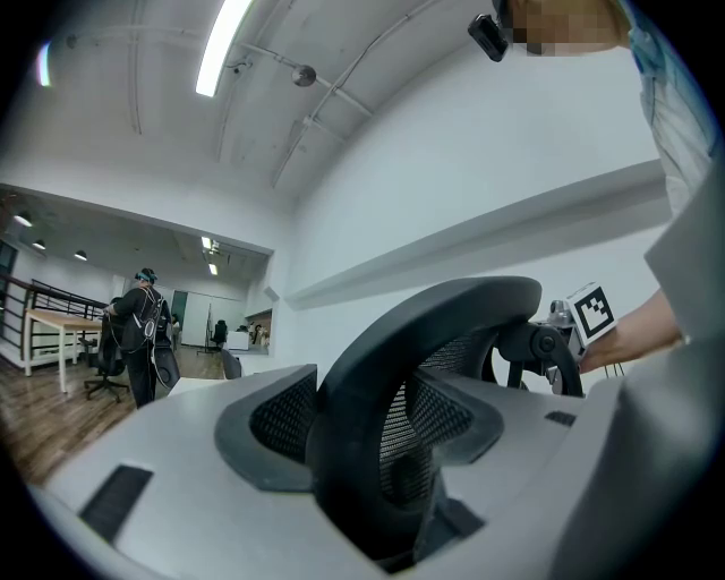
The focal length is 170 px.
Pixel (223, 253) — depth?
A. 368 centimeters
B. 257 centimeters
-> A. 368 centimeters
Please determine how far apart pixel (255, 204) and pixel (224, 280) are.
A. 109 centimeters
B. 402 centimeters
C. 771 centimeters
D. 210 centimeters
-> B. 402 centimeters
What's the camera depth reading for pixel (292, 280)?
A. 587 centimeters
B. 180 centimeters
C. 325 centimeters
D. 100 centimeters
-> B. 180 centimeters
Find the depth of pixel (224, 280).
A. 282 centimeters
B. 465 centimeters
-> B. 465 centimeters
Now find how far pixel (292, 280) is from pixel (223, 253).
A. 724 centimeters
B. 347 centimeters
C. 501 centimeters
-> B. 347 centimeters
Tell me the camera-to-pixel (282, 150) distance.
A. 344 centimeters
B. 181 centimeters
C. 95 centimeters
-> B. 181 centimeters
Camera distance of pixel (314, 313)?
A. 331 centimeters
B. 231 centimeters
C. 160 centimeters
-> C. 160 centimeters
